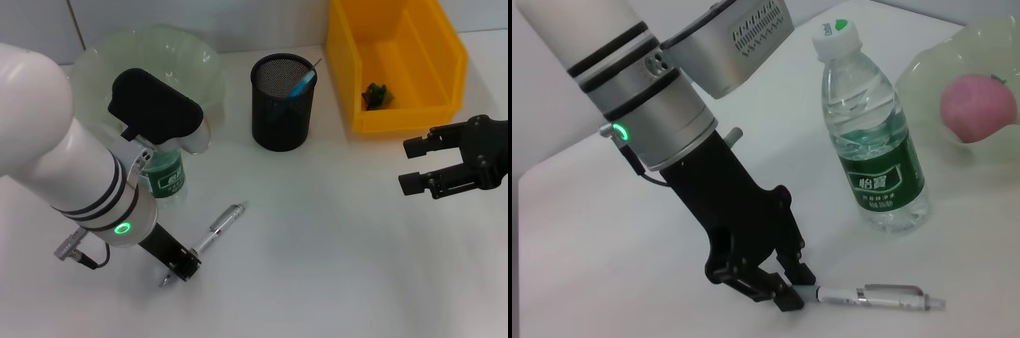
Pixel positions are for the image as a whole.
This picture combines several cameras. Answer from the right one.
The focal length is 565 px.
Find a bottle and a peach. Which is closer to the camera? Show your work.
Bottle: at (872, 140), depth ≈ 41.3 cm
Peach: at (978, 107), depth ≈ 48.9 cm
Depths: 41.3 < 48.9
Answer: bottle
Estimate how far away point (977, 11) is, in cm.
70.2
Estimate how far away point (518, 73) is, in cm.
79.7
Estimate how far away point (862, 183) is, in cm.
43.7
